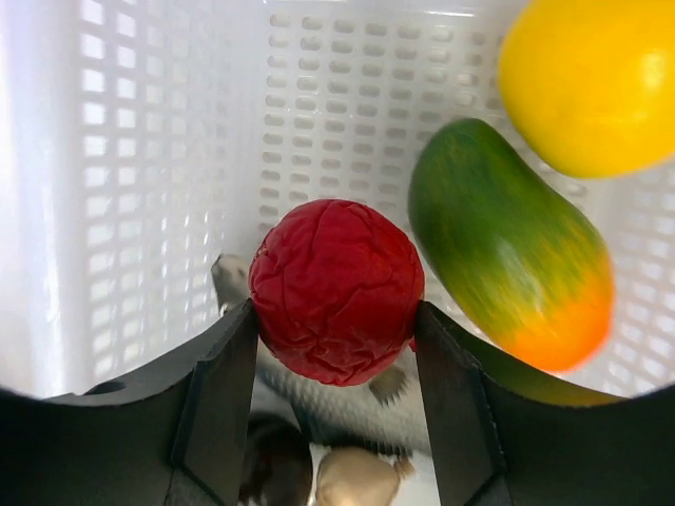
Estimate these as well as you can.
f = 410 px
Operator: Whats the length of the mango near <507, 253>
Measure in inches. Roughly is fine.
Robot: 4 in
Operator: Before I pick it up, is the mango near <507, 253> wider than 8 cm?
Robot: nope
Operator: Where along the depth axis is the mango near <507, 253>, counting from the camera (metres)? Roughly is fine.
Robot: 0.16 m
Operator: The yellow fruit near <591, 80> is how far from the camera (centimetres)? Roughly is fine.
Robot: 13 cm
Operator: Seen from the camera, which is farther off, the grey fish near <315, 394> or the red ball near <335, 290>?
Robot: the grey fish
